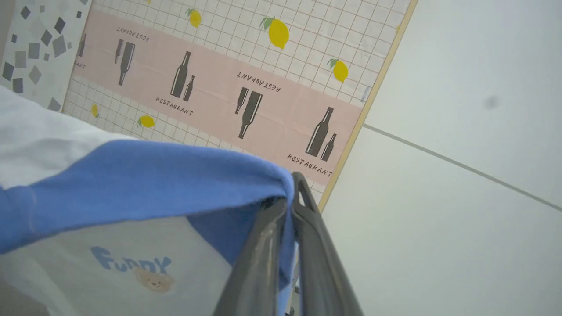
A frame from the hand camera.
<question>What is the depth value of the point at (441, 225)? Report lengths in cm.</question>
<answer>84.9 centimeters</answer>
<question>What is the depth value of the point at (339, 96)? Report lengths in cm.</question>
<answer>73.2 centimeters</answer>
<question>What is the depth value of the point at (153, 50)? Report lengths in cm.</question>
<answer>84.6 centimeters</answer>
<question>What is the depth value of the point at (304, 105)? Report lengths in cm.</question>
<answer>75.7 centimeters</answer>
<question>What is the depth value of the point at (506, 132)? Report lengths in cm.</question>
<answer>78.4 centimeters</answer>
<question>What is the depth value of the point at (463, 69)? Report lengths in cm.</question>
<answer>79.4 centimeters</answer>
